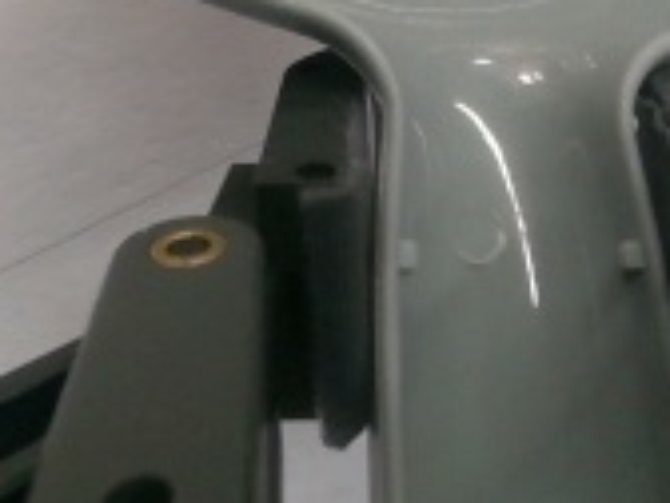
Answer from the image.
Query: What is the distance between the camera and the spot at pixel (456, 457), in cm? No need to be exact. Say it as you would aloud.
Result: eight centimetres
Query: depth from camera for the spot at pixel (197, 81)
I need it in cm. No need to be exact. Say it as you would aloud.
Result: twenty centimetres
Query: Quick sanity check: the spot at pixel (476, 337) more than 5 centimetres out from the camera? Answer yes or no.
Result: yes
Query: Can you estimate how far the spot at pixel (452, 65) is from the spot at pixel (476, 337), in cm? No need to be exact. Say it as you would aloud.
Result: three centimetres
Query: Which of the spot at pixel (49, 189) and the spot at pixel (500, 273) is the camera farther from?
Result: the spot at pixel (49, 189)
